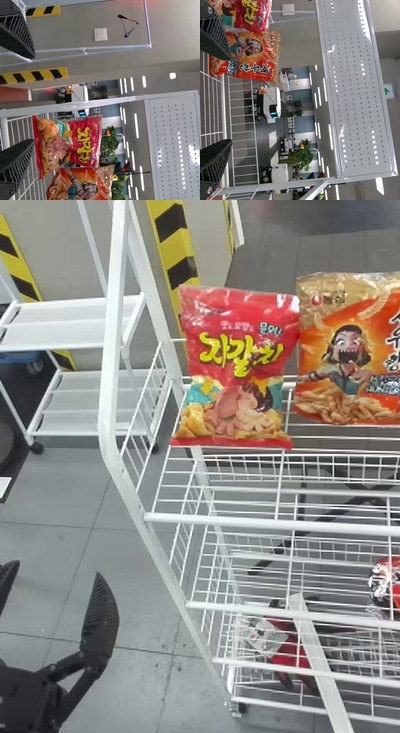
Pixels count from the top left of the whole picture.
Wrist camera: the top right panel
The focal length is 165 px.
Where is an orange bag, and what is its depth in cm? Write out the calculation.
Pixel: (254, 58)
Edge pixels: (243, 77), (245, 32)
Apparent size = sqrt((245 - 243)^2 + (77 - 32)^2) = 45 px
Real size: about 13.9 cm
Depth = focal length * real size / apparent size = 165 * 13.9 / 45 = 51.0 cm
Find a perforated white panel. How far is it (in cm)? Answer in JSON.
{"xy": [355, 96], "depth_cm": 53.3}
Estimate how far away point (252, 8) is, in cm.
49.2
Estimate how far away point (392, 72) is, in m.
2.402
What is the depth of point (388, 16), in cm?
162.1
